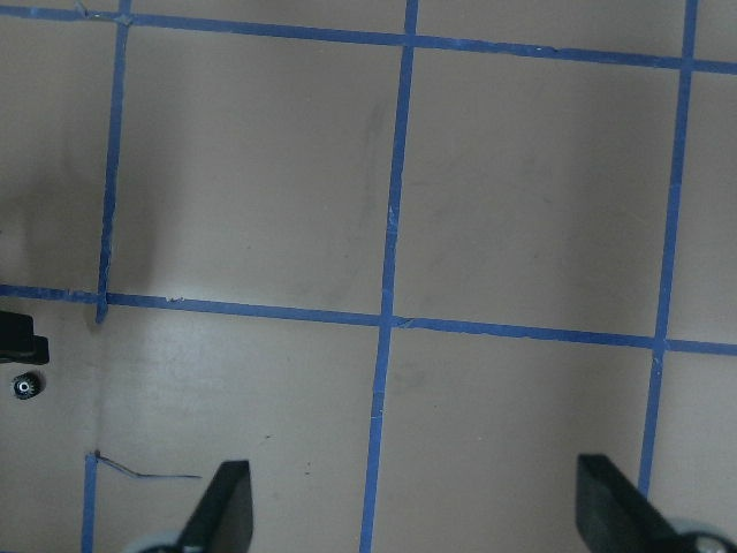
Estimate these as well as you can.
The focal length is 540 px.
Q1. Please report the left/right offset of the small black toothed bearing gear at (x=27, y=385) from the gripper. Roughly is fine.
A1. 308mm to the left

Q2. How far should I advance the hand so its fingertips are level with the small black toothed bearing gear at (x=27, y=385)? Roughly is fine.
A2. ~291mm

